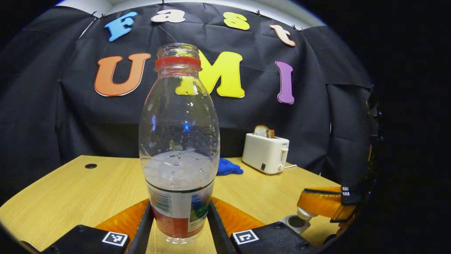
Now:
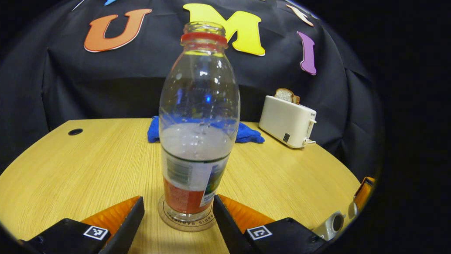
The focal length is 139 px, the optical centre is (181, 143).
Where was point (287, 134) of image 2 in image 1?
[263, 164]
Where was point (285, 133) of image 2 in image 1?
[261, 163]
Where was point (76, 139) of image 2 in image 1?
[91, 172]
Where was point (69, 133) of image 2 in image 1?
[84, 166]
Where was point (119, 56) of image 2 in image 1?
[126, 102]
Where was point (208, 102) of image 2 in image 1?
moved
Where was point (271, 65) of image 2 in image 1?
[250, 105]
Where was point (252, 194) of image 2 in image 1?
hidden
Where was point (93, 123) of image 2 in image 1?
[104, 160]
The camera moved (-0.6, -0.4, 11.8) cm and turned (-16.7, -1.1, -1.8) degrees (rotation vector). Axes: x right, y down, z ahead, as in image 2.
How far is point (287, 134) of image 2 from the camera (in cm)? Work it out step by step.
Match in image 1: (263, 164)
Lens distortion: too large to triangulate
Depth ≈ 33.6 cm
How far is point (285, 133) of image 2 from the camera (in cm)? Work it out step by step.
Match in image 1: (261, 163)
Lens distortion: too large to triangulate
Depth ≈ 34.5 cm
